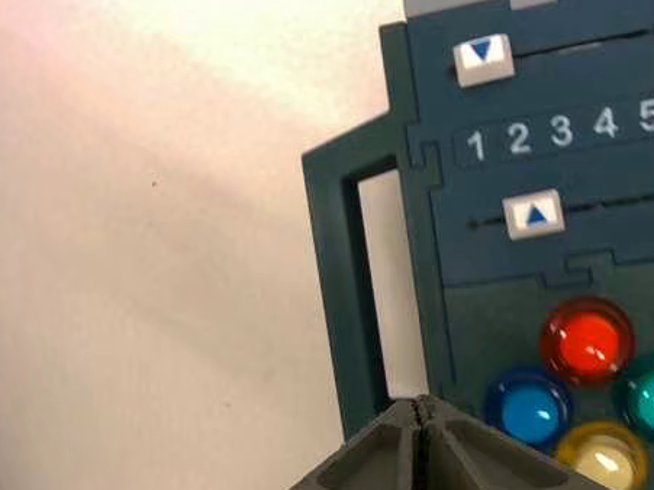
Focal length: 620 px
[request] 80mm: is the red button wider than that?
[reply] No
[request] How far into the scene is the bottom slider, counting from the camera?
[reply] 208mm
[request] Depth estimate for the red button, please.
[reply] 215mm
